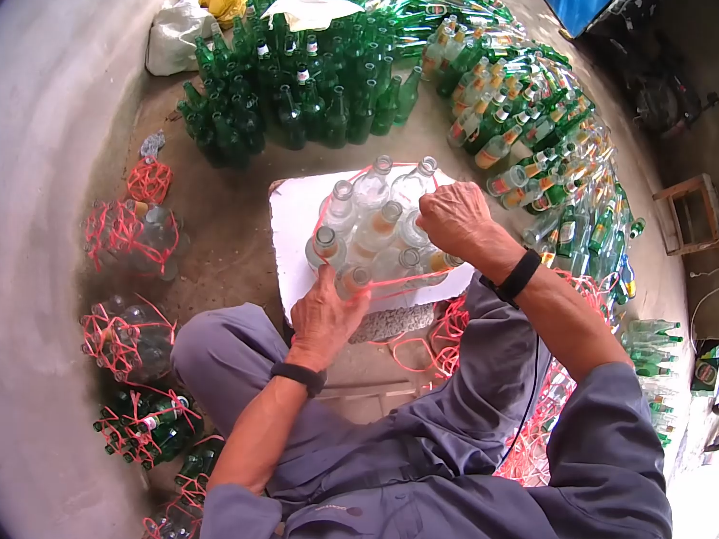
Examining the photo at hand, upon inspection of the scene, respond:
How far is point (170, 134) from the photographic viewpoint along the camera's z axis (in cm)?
82.4

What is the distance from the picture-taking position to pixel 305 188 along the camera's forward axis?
0.646 meters

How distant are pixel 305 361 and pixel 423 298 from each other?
1.139ft

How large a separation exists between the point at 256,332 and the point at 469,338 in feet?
1.137

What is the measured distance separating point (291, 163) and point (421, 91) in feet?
1.895

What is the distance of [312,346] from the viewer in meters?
0.386

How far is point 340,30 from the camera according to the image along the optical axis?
0.735 metres

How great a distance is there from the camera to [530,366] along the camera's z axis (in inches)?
14.91

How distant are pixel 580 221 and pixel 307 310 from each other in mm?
1058

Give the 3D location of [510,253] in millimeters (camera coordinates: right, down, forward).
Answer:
(166, -17, 295)

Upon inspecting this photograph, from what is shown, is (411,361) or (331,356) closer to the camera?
(331,356)

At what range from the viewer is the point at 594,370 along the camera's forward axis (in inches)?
8.44

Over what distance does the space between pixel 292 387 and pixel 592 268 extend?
1165 millimetres

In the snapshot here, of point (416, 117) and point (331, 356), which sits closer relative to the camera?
point (331, 356)

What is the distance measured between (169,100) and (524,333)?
128.9 centimetres

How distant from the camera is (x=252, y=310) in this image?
0.550 m

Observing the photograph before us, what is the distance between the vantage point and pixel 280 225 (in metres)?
0.629

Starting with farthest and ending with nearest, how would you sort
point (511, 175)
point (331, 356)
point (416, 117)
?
point (416, 117) > point (511, 175) > point (331, 356)

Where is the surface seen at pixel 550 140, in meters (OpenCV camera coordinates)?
(0.751, -0.509, 0.908)

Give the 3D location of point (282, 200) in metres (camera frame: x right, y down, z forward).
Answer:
(-0.175, -0.154, 0.637)

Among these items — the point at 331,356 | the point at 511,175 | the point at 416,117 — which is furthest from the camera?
the point at 416,117

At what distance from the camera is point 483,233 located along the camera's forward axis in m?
0.310
